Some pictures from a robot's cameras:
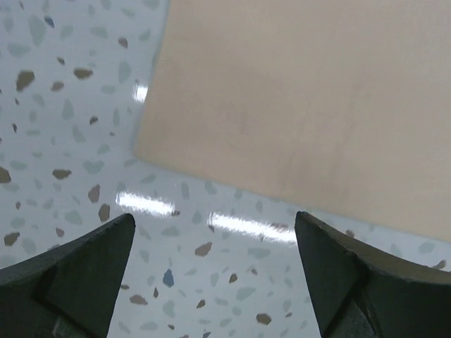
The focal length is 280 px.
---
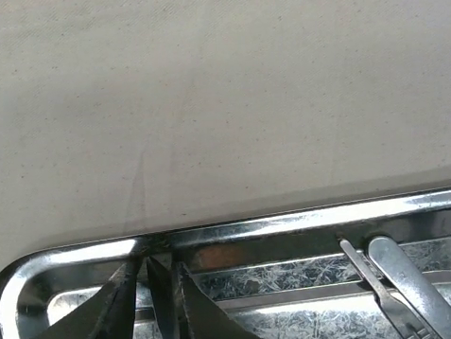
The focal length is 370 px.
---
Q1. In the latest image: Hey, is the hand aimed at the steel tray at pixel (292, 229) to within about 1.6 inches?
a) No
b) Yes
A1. a

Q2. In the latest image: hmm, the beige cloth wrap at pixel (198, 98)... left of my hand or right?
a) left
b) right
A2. b

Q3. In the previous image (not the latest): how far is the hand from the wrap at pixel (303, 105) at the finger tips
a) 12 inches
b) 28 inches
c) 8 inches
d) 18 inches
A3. c

